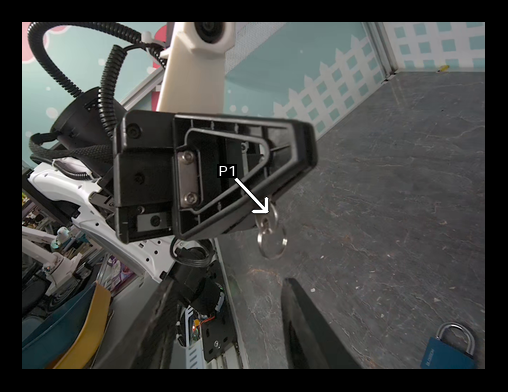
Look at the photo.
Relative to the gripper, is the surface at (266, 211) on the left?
no

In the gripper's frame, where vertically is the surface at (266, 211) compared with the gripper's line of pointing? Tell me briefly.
Approximately 2.7 cm up.

